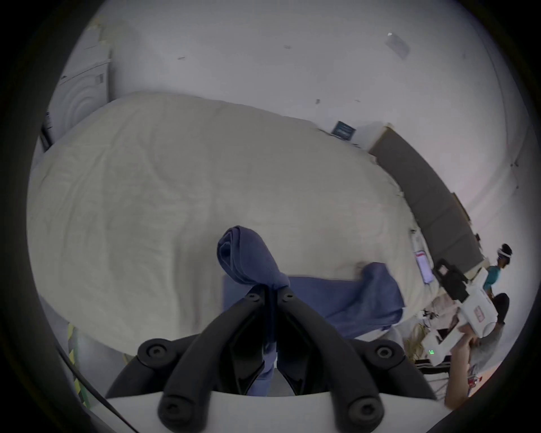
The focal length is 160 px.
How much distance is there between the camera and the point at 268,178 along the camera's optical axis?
0.452 metres

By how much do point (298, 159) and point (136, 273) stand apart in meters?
0.601

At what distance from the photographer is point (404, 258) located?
0.482m

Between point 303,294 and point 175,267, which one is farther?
point 303,294

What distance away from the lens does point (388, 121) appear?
36.82 inches

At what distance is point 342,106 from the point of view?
909 millimetres

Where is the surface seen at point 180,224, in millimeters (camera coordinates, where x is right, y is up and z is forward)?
(-181, -15, 287)

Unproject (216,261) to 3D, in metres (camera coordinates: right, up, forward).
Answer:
(-0.101, -0.082, 0.275)

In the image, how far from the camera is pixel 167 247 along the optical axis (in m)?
0.253

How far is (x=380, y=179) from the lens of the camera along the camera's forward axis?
2.553 ft

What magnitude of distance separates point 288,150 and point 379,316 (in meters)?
0.629

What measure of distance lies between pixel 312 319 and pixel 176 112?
0.843 metres

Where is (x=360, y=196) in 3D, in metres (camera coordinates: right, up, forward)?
(0.370, 0.087, 0.591)

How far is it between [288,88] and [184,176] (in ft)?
3.073

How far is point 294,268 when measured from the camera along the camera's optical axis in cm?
32.6

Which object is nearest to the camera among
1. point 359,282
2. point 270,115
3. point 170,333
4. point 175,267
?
point 170,333

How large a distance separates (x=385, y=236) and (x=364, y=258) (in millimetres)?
189

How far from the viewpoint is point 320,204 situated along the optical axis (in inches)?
18.52

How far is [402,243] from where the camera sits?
0.528 metres

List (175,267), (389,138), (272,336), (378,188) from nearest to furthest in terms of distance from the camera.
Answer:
(272,336) < (175,267) < (378,188) < (389,138)

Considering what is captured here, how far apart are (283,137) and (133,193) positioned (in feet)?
2.024

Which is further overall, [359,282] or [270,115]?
[270,115]

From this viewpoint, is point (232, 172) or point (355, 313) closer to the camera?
point (355, 313)
